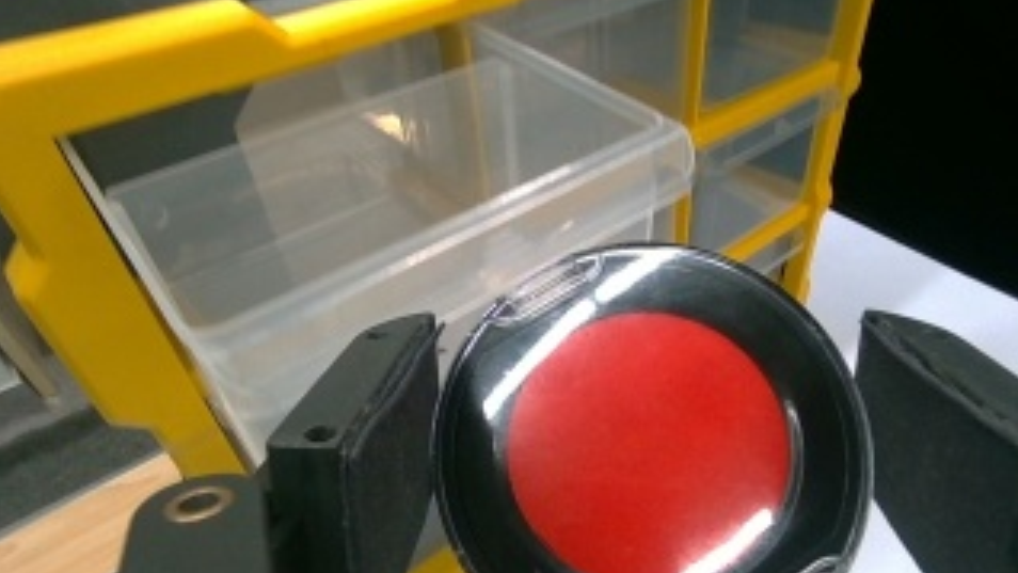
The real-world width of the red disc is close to 3.3 centimetres.
